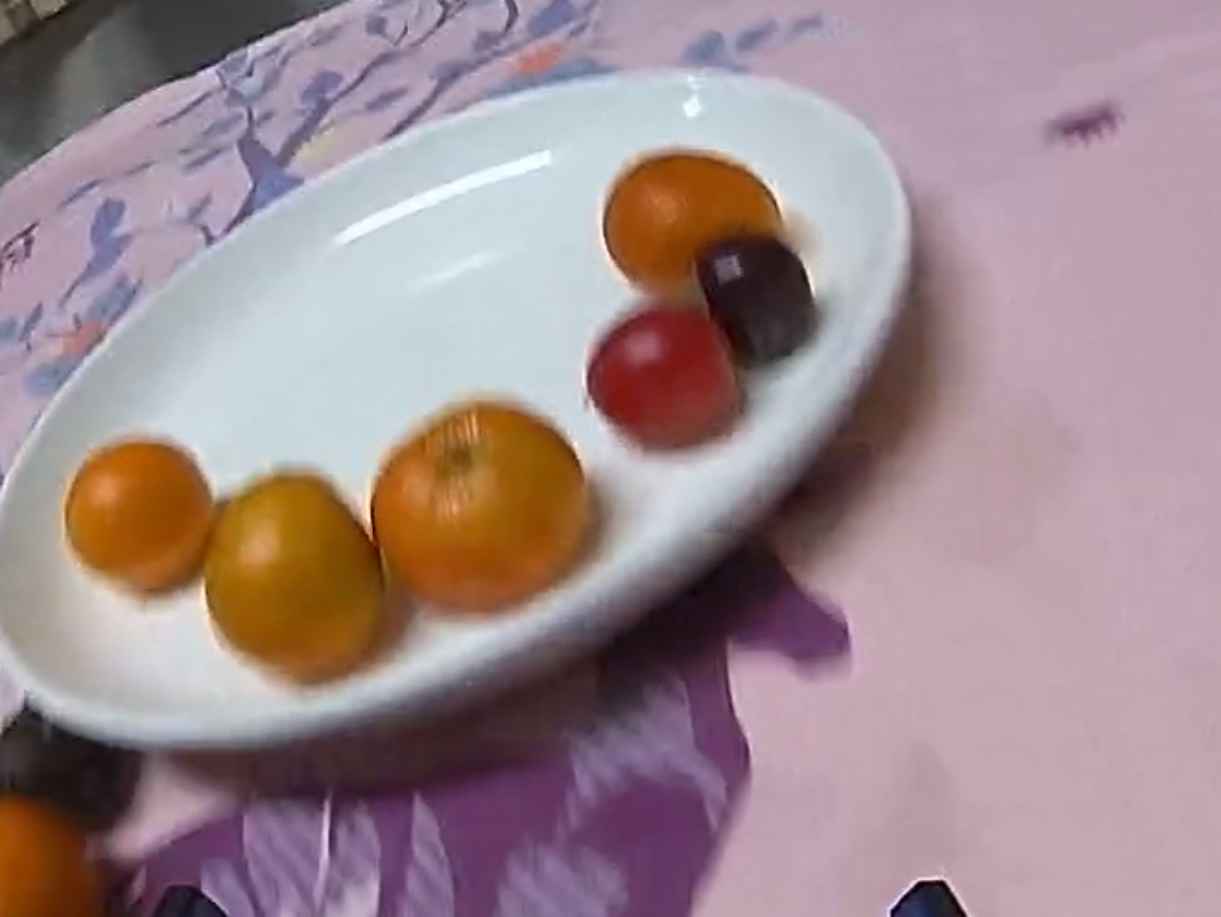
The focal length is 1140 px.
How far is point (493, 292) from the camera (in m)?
0.324
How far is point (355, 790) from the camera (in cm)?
22.0
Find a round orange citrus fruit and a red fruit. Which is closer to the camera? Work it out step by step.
Round orange citrus fruit: at (6, 888), depth ≈ 20.3 cm
Red fruit: at (663, 371), depth ≈ 22.9 cm
Comparison: 20.3 < 22.9
Closer: round orange citrus fruit
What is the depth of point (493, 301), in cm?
32.1
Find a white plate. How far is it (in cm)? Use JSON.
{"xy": [438, 272], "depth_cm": 34.4}
